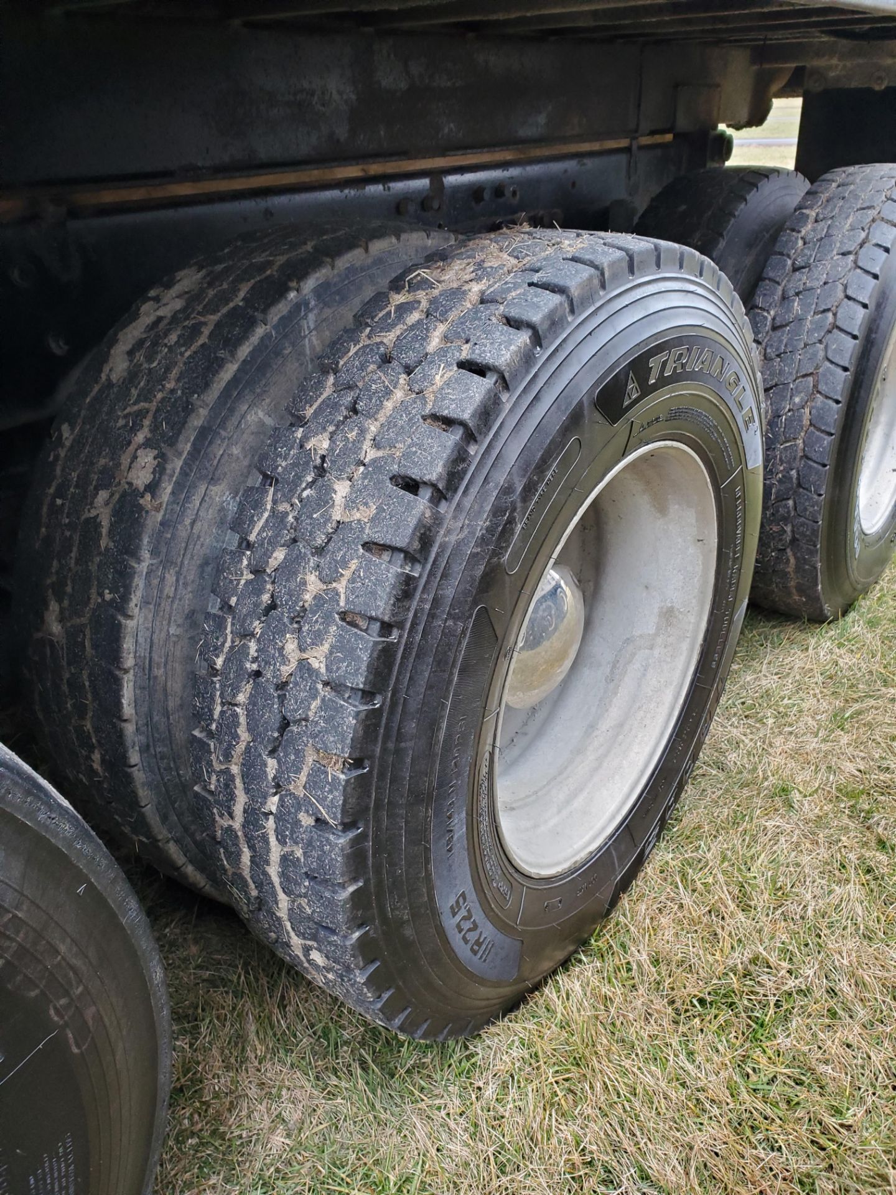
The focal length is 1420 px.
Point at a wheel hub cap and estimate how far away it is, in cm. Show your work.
Position in the image: (547, 638)
Endpoints: (523, 709), (570, 570)
Apparent span = √((570 - 523)² + (709 - 570)²) = 147 px
True span ≈ 21.6 cm
Depth = focal length × true span / apparent span = 1420 × 21.6 / 147 = 208.7 cm
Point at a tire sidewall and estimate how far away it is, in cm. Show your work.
Position in the image: (467, 640)
Endpoints: (425, 998), (676, 275)
Apparent span = √((676 - 425)² + (998 - 275)²) = 765 px
True span ≈ 93.2 cm
Depth = focal length × true span / apparent span = 1420 × 93.2 / 765 = 173.0 cm
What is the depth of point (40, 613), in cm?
181.4
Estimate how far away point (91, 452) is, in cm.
178.3
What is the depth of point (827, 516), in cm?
264.5
